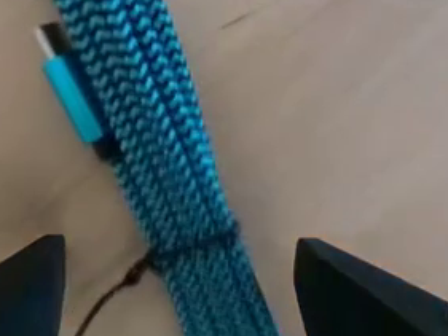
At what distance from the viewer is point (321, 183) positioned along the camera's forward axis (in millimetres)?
133

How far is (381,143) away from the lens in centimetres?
13.7

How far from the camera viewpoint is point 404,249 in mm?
142

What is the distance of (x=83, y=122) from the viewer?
4.26 inches

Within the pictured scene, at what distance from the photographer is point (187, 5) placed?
0.388 ft

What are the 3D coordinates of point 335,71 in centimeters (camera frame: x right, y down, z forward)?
(2.6, -2.3, 13.1)

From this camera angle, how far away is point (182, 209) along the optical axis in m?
0.116

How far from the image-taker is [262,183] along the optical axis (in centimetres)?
12.9

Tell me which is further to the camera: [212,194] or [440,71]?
[440,71]

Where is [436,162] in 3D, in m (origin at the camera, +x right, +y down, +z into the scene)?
(0.052, -0.001, 0.142)

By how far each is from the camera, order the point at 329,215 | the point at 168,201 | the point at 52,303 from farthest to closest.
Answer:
the point at 329,215
the point at 168,201
the point at 52,303

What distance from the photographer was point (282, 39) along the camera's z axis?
0.126 m

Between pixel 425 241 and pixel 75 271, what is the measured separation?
0.090 meters

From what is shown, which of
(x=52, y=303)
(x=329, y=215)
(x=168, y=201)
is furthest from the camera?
(x=329, y=215)

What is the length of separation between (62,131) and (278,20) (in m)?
0.057

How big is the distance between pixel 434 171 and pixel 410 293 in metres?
0.066

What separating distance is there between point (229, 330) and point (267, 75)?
61 mm

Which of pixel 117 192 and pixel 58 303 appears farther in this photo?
pixel 117 192

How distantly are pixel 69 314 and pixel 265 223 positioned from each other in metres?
0.053

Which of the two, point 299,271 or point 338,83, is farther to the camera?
point 338,83

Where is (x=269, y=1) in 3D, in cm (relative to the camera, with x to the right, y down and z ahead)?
(1.0, -3.9, 12.4)

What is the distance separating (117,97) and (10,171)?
1.20 inches

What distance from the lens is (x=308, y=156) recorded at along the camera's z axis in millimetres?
132
